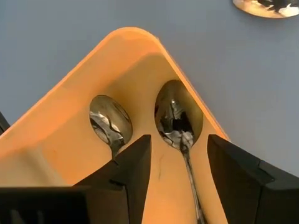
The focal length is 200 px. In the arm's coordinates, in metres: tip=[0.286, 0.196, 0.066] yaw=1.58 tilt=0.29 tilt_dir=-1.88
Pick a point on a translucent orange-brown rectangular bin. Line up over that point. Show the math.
Translucent orange-brown rectangular bin: at (60, 124)
Where the gripper would land: (195, 123)
Error right in the picture: about -0.131 m
Error up in the picture: about -0.018 m
Picture right, in the arm's axes = (cos(yaw), sin(yaw)) = (cos(1.58), sin(1.58)) = (-0.009, 1.000)
Picture up, in the arm's axes = (-sin(yaw), cos(yaw)) = (-1.000, -0.009)
Move = error right * picture right + error up * picture up = -0.131 * (-0.009, 1.000) + (-0.018) * (-1.000, -0.009) = (0.019, -0.131) m
Goal = tip + move = (0.286, 0.196) + (0.019, -0.131) = (0.305, 0.065) m
Length of the move = sqrt(0.019^2 + (-0.131)^2) = 0.132 m
Lined up already (within 0.02 m)? 0.132 >= 0.02, so no
